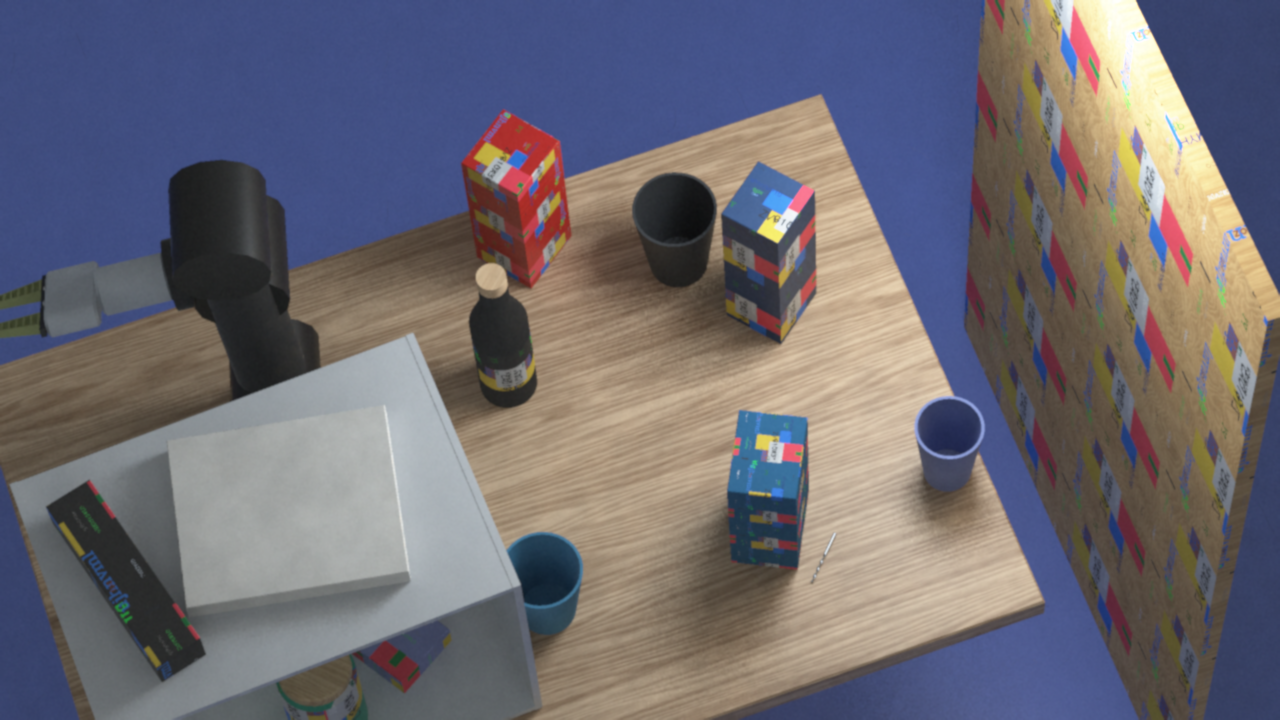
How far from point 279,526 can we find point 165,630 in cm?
14.9

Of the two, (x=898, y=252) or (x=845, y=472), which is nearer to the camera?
(x=845, y=472)

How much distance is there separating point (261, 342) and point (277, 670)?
0.368m

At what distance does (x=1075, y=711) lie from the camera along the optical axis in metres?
4.693

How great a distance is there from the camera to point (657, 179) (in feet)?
13.537

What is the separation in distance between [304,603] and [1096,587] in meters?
1.273

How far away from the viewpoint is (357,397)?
3.816 meters

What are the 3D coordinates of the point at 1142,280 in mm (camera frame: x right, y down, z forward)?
(500, -79, 3982)

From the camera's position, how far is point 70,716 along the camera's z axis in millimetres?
4749

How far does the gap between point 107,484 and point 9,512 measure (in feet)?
3.683

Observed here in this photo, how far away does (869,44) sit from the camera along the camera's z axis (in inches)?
201.63

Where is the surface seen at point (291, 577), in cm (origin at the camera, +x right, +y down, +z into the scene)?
(-32.3, 20.1, 370.9)

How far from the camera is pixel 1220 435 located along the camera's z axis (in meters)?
3.883

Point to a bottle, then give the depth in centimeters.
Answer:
(501, 341), 401.2 centimeters

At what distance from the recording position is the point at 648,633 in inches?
158.14

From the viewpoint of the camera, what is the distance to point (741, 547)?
4.011 m

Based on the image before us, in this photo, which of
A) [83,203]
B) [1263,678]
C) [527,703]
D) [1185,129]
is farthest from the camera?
[83,203]

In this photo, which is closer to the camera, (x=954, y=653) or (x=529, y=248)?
(x=529, y=248)
